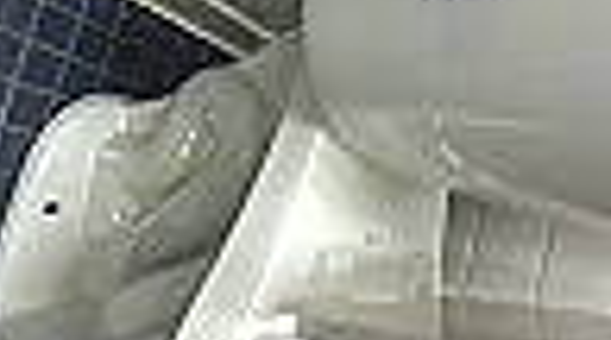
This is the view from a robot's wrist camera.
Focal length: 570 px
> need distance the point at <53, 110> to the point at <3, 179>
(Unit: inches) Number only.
3.9
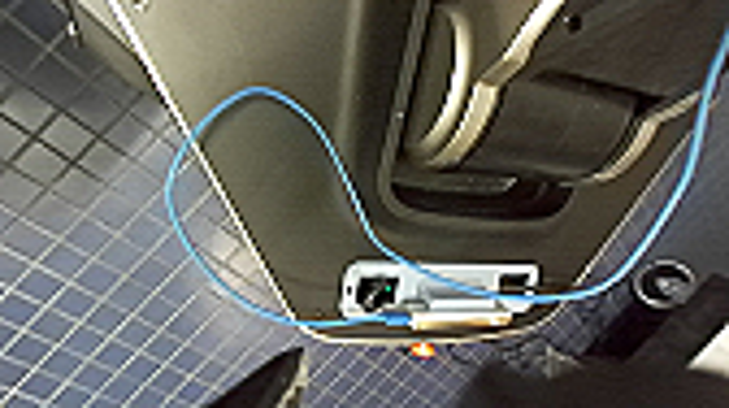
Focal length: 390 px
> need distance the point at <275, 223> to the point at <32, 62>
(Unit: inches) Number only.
17.1
